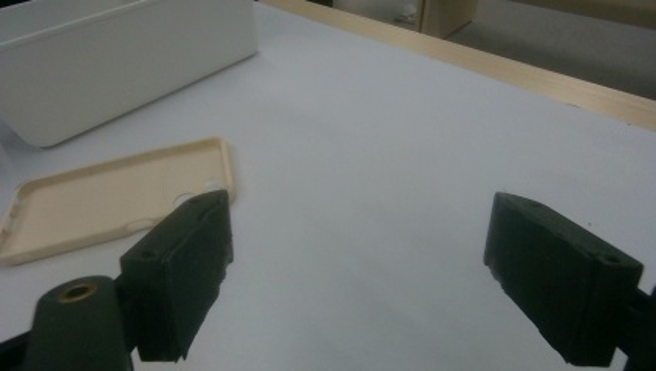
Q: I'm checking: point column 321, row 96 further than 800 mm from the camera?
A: Nope.
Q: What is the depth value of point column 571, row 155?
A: Close to 269 mm.
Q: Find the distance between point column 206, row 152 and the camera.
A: Maybe 293 mm.
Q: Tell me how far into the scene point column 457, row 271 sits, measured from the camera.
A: It's 206 mm away.
